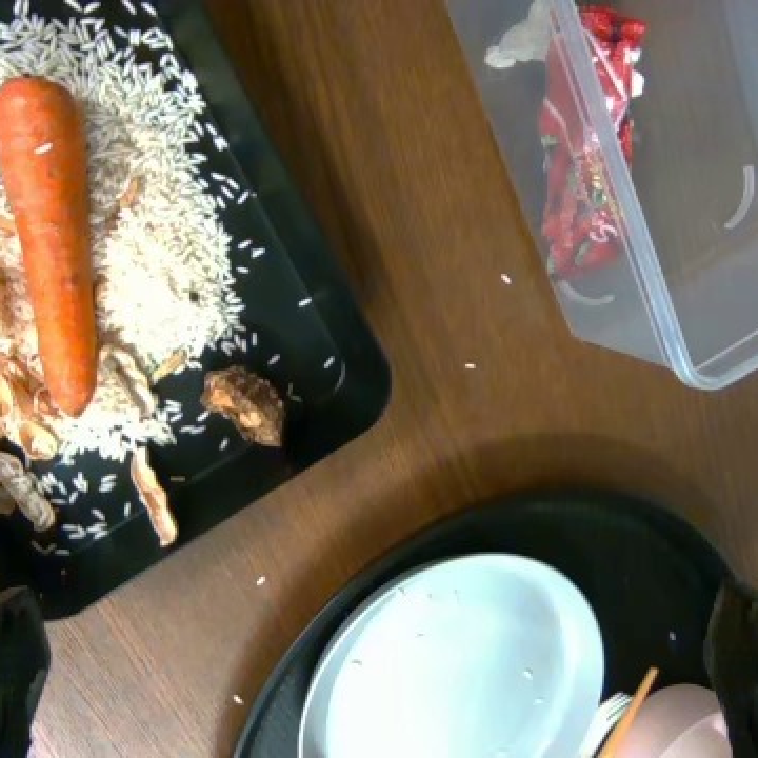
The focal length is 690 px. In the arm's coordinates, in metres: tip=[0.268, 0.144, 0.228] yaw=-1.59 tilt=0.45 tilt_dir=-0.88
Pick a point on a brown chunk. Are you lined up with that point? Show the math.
Brown chunk: at (243, 399)
Going straight down, the gripper lands at: (204, 373)
Offset right in the picture ≈ 0.015 m
Offset up in the picture ≈ -0.011 m
Picture right, in the arm's axes = (cos(yaw), sin(yaw)) = (cos(-1.59), sin(-1.59)) = (-0.019, -1.000)
Picture up, in the arm's axes = (-sin(yaw), cos(yaw)) = (1.000, -0.019)
Move = offset right × picture right + offset up × picture up = 0.015 × (-0.019, -1.000) + (-0.011) × (1.000, -0.019) = (-0.011, -0.015) m
Target = tip + move = (0.268, 0.144) + (-0.011, -0.015) = (0.257, 0.129) m
Distance to move = √((-0.011)² + (-0.015)²) = 0.019 m
Lined up (within 0.02 m)? 0.019 < 0.02, so yes
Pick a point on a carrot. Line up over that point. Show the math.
Carrot: at (36, 112)
Going straight down, the gripper lands at: (204, 373)
Offset right in the picture ≈ -0.060 m
Offset up in the picture ≈ 0.104 m
Picture right, in the arm's axes = (cos(yaw), sin(yaw)) = (cos(-1.59), sin(-1.59)) = (-0.019, -1.000)
Picture up, in the arm's axes = (-sin(yaw), cos(yaw)) = (1.000, -0.019)
Move = offset right × picture right + offset up × picture up = -0.060 × (-0.019, -1.000) + 0.104 × (1.000, -0.019) = (0.105, 0.058) m
Target = tip + move = (0.268, 0.144) + (0.105, 0.058) = (0.373, 0.202) m
Distance to move = √(0.105² + 0.058²) = 0.120 m
Lined up before moving (within 0.02 m)? 0.120 ≥ 0.02, so no
